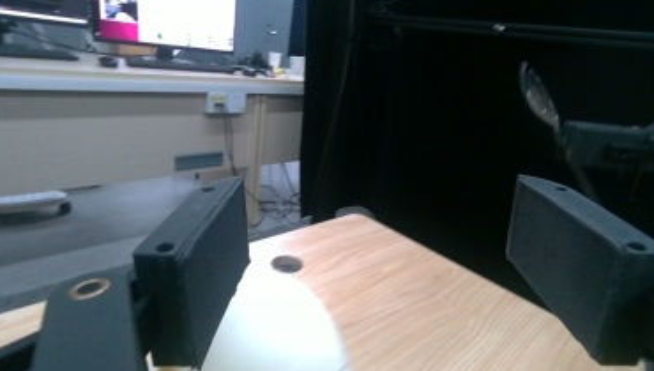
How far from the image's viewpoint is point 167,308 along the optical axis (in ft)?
0.224

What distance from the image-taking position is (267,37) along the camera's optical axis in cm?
474.6

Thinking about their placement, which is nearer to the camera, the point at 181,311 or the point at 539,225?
the point at 181,311

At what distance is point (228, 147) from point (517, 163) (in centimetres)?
114.5

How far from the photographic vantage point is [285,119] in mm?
1813

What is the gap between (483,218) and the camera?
1355 millimetres

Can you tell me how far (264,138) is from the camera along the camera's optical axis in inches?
70.00

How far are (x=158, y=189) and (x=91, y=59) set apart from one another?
0.846 m

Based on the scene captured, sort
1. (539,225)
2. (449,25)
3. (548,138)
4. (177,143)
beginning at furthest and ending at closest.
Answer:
1. (177,143)
2. (449,25)
3. (548,138)
4. (539,225)

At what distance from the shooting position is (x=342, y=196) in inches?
69.21

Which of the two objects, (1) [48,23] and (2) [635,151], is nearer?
(2) [635,151]

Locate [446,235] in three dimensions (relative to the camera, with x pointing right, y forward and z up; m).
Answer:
(0.466, 1.485, -0.197)

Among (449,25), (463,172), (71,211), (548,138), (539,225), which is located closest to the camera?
(539,225)

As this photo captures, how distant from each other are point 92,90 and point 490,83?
1323 millimetres

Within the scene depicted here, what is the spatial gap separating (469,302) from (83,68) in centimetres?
143.2

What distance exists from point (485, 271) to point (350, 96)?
849 millimetres

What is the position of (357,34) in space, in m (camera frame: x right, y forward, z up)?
(0.121, 1.484, 0.591)

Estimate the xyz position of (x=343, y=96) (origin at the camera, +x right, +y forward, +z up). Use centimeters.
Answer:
(6.9, 154.7, 36.1)

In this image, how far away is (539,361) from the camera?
1.565 ft

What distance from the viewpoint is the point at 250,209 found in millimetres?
1879

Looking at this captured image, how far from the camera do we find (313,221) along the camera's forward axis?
69.29 inches

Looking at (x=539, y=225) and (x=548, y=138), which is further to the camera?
(x=548, y=138)

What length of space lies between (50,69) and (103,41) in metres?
0.382
